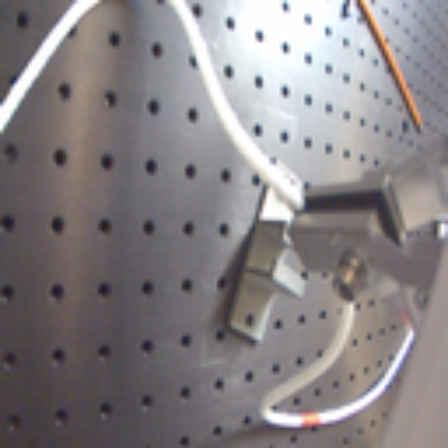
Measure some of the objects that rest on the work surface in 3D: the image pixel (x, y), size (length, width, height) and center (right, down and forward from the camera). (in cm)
1. metal bracket: [267, 271]; [7.2, 3.0, 2.9]; [3.2, 2.1, 23.0] cm

